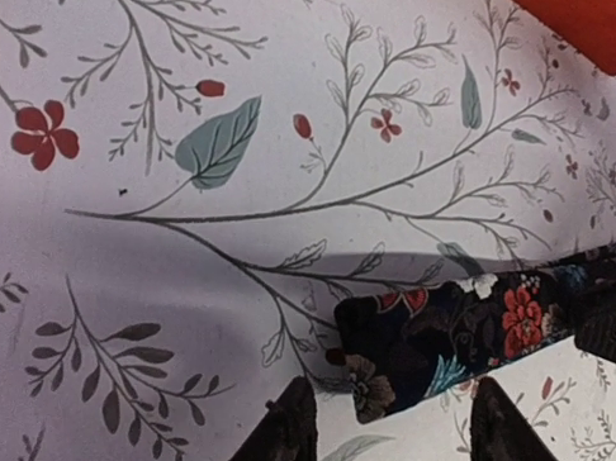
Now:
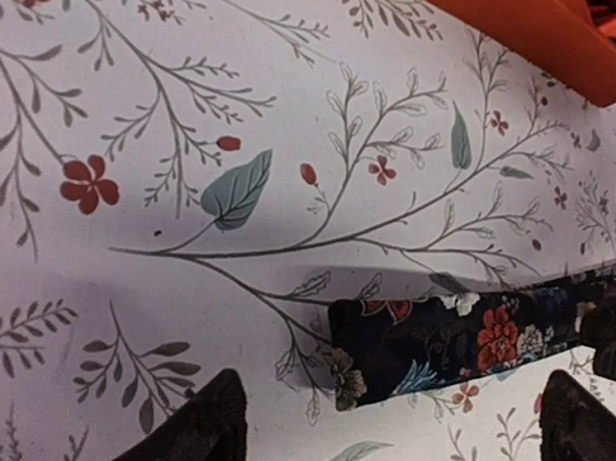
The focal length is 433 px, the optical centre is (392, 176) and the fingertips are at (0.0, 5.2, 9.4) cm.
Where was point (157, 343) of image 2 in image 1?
[122, 325]
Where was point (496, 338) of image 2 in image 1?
[520, 321]
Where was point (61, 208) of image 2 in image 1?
[11, 163]
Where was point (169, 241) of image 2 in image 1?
[136, 202]
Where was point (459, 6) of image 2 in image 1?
out of view
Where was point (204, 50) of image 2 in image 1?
out of view
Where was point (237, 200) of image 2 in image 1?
[218, 155]
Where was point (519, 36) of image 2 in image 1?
out of view
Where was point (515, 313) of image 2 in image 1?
[536, 292]
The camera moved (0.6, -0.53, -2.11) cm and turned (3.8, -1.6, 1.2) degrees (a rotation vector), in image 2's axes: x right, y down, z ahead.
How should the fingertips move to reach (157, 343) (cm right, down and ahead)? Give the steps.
Match in image 1: (122, 325)
Lens distortion: too large to triangulate
Estimated depth ≈ 10.8 cm
Right of the camera ≈ -6.9 cm
Down from the camera ≈ 4.9 cm
Offset = (right, down, depth) - fingertips = (-6.9, 4.9, 10.8) - (0.0, 5.2, 9.4) = (-6.9, -0.3, 1.4) cm
Is that point where the fingertips would close? no
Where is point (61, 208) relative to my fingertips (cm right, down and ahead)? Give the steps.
Match in image 1: (11, 163)
Lens distortion: too large to triangulate
Estimated depth ≈ 10.2 cm
Right of the camera ≈ -9.8 cm
Down from the camera ≈ 0.9 cm
Offset = (right, down, depth) - fingertips = (-9.8, 0.9, 10.2) - (0.0, 5.2, 9.4) = (-9.8, -4.3, 0.8) cm
Is that point where the fingertips would close? no
